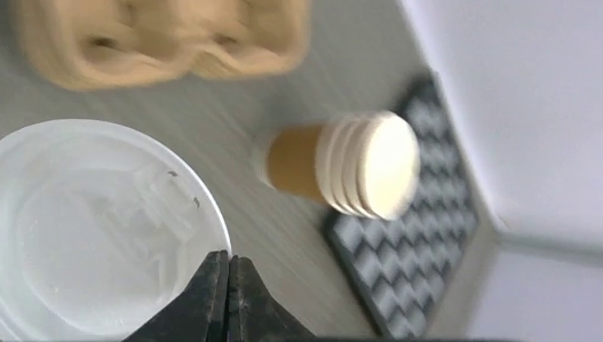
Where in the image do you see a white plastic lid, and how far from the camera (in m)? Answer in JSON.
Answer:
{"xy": [81, 230], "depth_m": 0.155}

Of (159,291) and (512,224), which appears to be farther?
(512,224)

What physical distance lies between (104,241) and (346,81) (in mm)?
470

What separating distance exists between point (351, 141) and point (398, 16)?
0.317 meters

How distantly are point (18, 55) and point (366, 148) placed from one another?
0.264m

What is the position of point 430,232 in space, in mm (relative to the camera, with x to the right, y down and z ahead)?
(187, 93, 758)

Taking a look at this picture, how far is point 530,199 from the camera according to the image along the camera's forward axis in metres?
0.978

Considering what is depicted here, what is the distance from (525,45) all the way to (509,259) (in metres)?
0.530

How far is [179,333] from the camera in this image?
79mm

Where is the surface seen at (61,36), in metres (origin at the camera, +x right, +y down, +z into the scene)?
(-0.129, -0.073, 0.254)

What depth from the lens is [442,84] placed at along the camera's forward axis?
2.604 ft

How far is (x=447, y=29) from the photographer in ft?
2.406

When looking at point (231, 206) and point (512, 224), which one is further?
point (512, 224)

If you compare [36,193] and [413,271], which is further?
[413,271]

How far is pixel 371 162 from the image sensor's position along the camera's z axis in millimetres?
410

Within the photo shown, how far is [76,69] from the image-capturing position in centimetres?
26.4

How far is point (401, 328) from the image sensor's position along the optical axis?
2.352ft

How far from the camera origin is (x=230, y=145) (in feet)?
1.516
